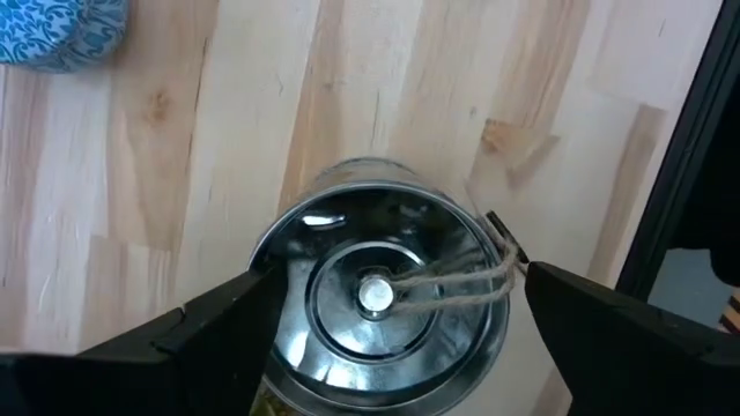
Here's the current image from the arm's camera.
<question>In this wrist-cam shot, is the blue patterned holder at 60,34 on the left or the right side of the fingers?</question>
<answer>left</answer>
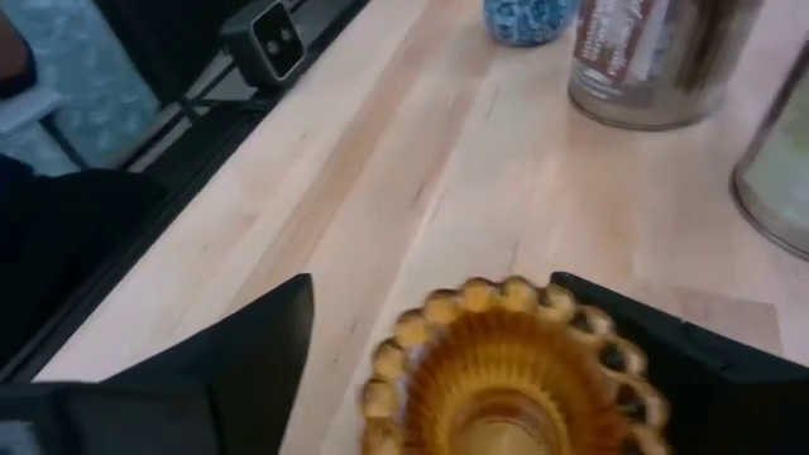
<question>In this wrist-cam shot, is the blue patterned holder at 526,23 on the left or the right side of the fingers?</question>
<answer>right</answer>
